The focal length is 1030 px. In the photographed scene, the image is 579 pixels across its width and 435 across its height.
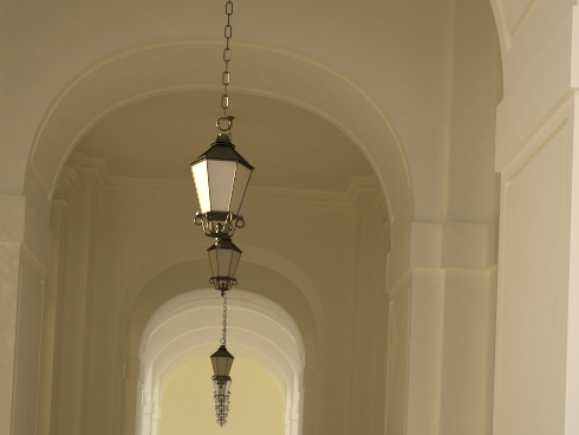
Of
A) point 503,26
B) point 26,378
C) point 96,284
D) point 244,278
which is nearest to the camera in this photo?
point 503,26

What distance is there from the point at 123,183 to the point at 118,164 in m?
0.73

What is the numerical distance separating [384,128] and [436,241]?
1311mm

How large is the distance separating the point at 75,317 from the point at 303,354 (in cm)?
752

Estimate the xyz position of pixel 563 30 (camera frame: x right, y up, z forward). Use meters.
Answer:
(1.43, 0.95, 5.64)

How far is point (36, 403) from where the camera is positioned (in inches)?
411

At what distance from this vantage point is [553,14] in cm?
596

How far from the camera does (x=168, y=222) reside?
18.5m

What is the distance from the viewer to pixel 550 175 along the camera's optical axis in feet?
18.8

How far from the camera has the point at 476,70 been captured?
33.5 ft

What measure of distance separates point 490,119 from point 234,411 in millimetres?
35332

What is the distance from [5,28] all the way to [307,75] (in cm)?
284

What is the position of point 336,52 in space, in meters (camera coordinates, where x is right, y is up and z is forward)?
(0.45, 1.51, 10.26)

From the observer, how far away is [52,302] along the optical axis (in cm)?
1621

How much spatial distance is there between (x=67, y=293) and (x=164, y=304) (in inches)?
231

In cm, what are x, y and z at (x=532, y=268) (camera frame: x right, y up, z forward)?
(137, -29, 588)

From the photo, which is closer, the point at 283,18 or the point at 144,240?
the point at 283,18

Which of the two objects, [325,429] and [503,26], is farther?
[325,429]

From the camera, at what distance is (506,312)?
634cm

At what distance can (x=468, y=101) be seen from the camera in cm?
1012

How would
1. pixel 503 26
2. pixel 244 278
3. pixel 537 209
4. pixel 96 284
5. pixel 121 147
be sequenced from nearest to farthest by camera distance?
pixel 537 209 < pixel 503 26 < pixel 121 147 < pixel 96 284 < pixel 244 278

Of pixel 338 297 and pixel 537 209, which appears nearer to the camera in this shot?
pixel 537 209

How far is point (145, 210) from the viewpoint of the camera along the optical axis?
727 inches
